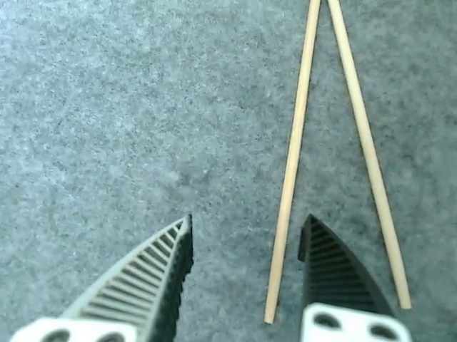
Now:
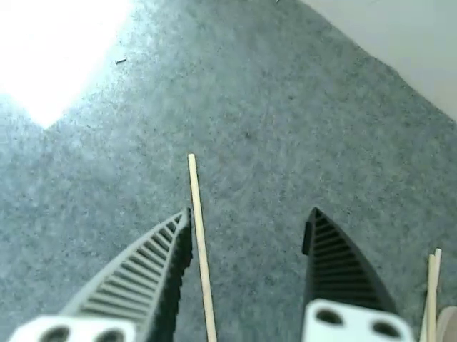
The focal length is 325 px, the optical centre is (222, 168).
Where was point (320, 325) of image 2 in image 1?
on the gripper
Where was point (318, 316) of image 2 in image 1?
on the gripper
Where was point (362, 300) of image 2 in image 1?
on the gripper
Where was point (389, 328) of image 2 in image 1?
on the gripper
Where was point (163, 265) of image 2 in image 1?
on the gripper
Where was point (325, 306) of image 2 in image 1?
on the gripper
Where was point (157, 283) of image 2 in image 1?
on the gripper
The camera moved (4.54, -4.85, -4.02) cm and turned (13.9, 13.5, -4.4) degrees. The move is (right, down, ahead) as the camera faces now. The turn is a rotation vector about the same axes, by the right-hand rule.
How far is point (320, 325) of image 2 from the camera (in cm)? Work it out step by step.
In image 1: it moves with the camera, so can't triangulate
Depth by eye ~ 7.3 cm
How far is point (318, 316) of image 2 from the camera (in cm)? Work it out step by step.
In image 1: it moves with the camera, so can't triangulate
Depth by eye ~ 7.6 cm
